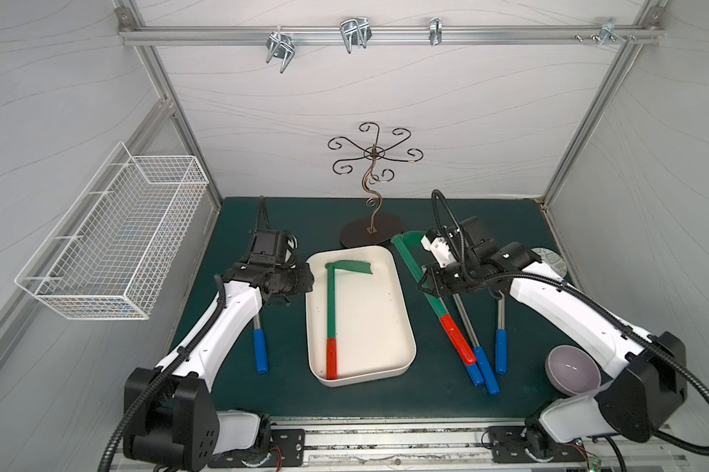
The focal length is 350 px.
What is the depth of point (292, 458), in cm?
73.9
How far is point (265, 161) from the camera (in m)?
1.137
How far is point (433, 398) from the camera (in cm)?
82.2
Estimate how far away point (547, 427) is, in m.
0.640
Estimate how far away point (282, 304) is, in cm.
72.6
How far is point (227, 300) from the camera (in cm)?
53.6
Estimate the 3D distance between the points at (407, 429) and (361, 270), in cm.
43.6
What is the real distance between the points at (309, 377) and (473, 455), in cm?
39.2
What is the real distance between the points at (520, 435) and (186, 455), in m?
0.678
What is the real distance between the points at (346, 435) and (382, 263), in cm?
46.3
